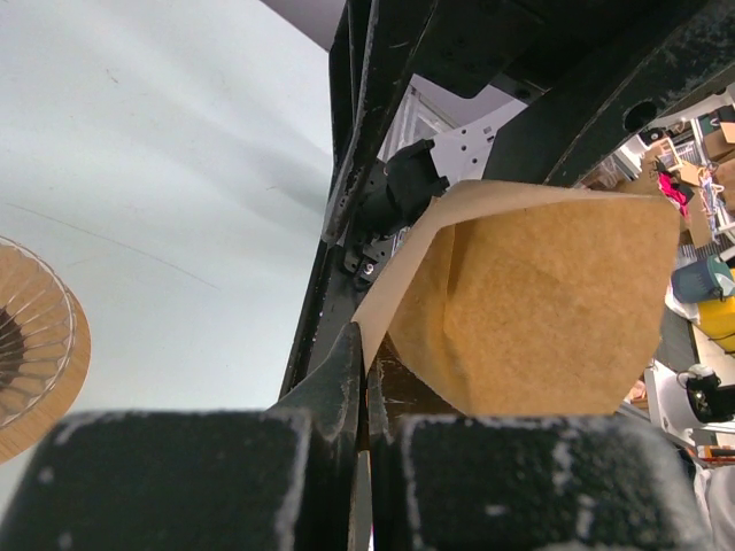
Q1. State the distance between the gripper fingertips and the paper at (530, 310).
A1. Roughly 5.4 cm.

